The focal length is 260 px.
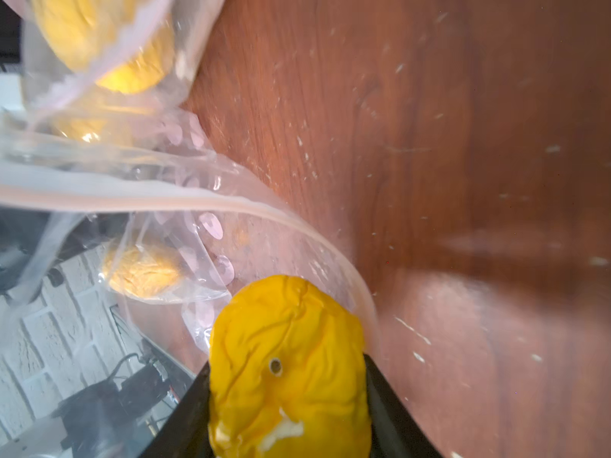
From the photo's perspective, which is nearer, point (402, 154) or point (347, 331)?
point (347, 331)

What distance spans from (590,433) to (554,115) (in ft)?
0.357

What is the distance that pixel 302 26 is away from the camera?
11.4 centimetres

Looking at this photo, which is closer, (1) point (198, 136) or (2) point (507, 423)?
(2) point (507, 423)

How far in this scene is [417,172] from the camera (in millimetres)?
107

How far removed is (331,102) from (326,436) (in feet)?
0.379

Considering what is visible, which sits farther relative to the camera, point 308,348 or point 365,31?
point 365,31

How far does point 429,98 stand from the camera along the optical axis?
9.7 cm

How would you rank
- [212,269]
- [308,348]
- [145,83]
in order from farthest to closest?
[212,269] → [145,83] → [308,348]

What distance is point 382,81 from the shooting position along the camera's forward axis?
104mm

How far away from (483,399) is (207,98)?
0.702 ft

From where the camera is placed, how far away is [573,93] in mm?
77

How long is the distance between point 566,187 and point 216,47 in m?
0.170

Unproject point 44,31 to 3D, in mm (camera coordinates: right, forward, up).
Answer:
(-139, 127, 98)

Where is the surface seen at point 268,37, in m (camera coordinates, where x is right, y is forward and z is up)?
(-0.019, 0.125, 0.088)

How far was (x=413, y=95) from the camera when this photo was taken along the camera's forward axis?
3.91 inches

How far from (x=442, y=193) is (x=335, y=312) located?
0.063m

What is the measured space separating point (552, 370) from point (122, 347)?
84.2cm

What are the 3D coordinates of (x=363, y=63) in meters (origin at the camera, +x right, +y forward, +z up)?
(0.023, 0.105, 0.063)

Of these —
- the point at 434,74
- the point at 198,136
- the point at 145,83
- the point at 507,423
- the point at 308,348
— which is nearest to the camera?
the point at 308,348

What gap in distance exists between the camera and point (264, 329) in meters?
0.073

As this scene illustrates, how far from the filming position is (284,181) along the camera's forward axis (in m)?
0.149

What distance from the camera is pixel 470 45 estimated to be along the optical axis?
8.6cm
